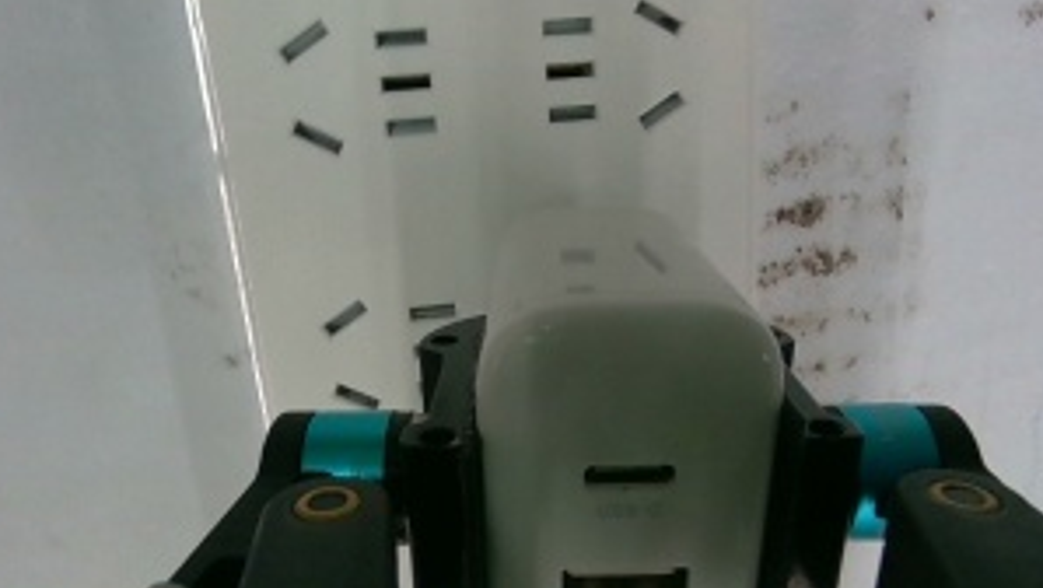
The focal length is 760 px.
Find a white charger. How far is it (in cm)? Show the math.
Position in the image: (631, 362)
Edge pixels: (484, 465), (771, 465)
Span in pixels = 771 - 484 = 287 px
Real span ≈ 3.1 cm
Distance from the camera = focal length · real span / span in pixels = 760 · 3.1 / 287 = 8.2 cm
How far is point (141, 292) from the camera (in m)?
0.15
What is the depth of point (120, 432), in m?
0.15
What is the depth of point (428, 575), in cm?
8.4
